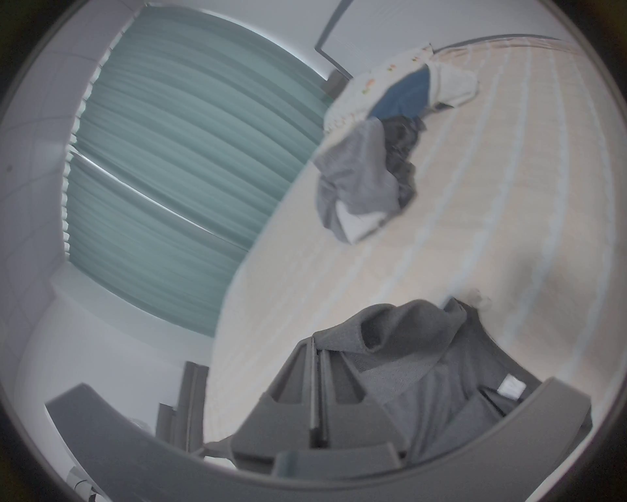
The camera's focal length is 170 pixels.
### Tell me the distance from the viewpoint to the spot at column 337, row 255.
1.2 feet

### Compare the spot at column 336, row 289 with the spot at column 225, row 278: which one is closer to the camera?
the spot at column 336, row 289

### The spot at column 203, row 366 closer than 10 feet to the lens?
yes

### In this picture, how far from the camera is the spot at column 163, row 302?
5.3 feet

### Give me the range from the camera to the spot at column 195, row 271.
5.1 feet

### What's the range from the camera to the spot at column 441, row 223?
0.6 feet

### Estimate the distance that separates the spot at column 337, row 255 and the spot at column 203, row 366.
7.9 feet

